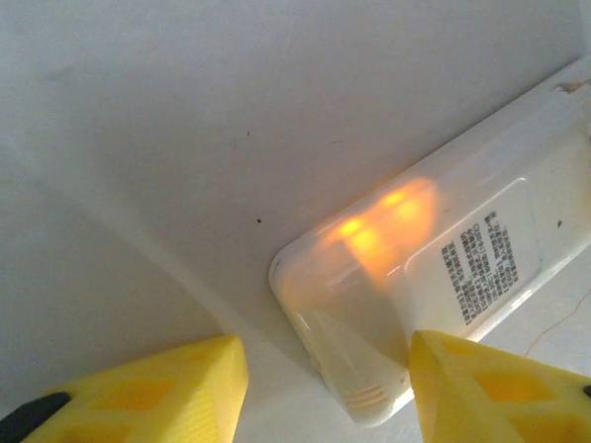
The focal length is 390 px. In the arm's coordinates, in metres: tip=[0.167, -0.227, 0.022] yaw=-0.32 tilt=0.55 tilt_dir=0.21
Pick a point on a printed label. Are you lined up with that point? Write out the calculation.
Printed label: pixel (480, 269)
Where the gripper would land: (323, 349)
Gap right in the picture ≈ 0.040 m
Gap up in the picture ≈ 0.016 m
Picture right, in the arm's axes = (cos(yaw), sin(yaw)) = (cos(-0.32), sin(-0.32)) = (0.949, -0.315)
Picture up, in the arm's axes = (-sin(yaw), cos(yaw)) = (0.315, 0.949)
Move = gap right * picture right + gap up * picture up = 0.040 * (0.949, -0.315) + 0.016 * (0.315, 0.949) = (0.043, 0.003) m
New position = tip + move = (0.167, -0.227) + (0.043, 0.003) = (0.210, -0.224) m
Length of the move = sqrt(0.043^2 + 0.003^2) = 0.043 m
Lined up (within 0.02 m)? 0.043 >= 0.02, so no
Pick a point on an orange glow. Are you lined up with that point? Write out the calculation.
Orange glow: pixel (392, 221)
Where the gripper would land: (323, 349)
Gap right in the picture ≈ 0.015 m
Gap up in the picture ≈ 0.031 m
Picture right, in the arm's axes = (cos(yaw), sin(yaw)) = (cos(-0.32), sin(-0.32)) = (0.949, -0.315)
Picture up, in the arm's axes = (-sin(yaw), cos(yaw)) = (0.315, 0.949)
Move = gap right * picture right + gap up * picture up = 0.015 * (0.949, -0.315) + 0.031 * (0.315, 0.949) = (0.024, 0.025) m
New position = tip + move = (0.167, -0.227) + (0.024, 0.025) = (0.191, -0.202) m
Length of the move = sqrt(0.024^2 + 0.025^2) = 0.035 m
Lined up (within 0.02 m)? 0.035 >= 0.02, so no
